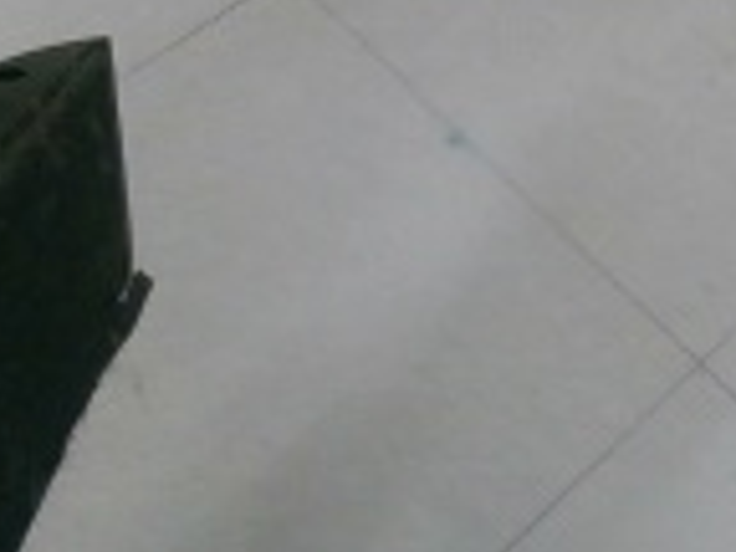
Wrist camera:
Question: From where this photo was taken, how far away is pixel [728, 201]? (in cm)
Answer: Approximately 16.6 cm

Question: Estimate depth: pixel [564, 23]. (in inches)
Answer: Approximately 7.1 in

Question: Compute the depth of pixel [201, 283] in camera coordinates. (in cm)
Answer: Approximately 16.1 cm

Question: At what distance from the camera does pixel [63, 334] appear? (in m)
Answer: Approximately 0.096 m

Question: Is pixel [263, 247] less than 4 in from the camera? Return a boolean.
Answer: False

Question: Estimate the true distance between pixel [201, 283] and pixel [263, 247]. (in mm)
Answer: Approximately 10 mm

